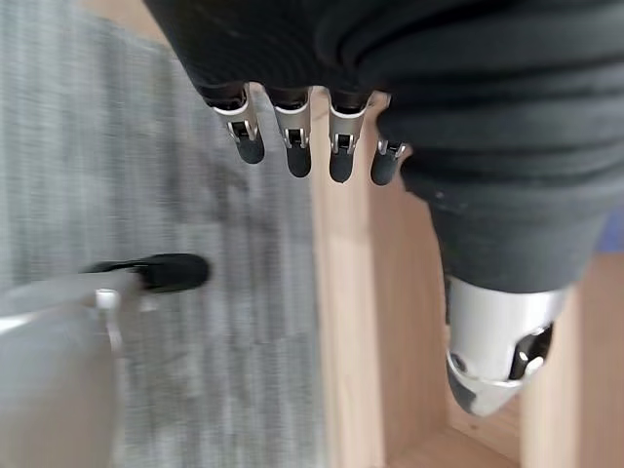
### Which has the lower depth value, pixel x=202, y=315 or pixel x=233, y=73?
Pixel x=233, y=73

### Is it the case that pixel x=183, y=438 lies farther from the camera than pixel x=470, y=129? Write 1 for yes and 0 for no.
1

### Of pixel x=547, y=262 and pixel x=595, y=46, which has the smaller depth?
Pixel x=595, y=46

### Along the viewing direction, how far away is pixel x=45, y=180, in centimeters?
Approx. 45.5 centimetres

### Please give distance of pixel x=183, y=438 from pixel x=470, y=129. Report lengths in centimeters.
Approx. 65.8 centimetres

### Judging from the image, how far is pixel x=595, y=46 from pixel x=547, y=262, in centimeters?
Approx. 3.8 centimetres

